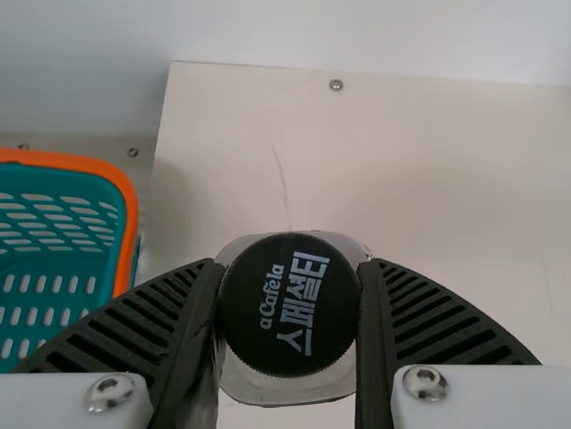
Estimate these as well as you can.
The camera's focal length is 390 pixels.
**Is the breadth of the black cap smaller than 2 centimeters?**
no

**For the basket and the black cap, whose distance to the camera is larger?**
the basket

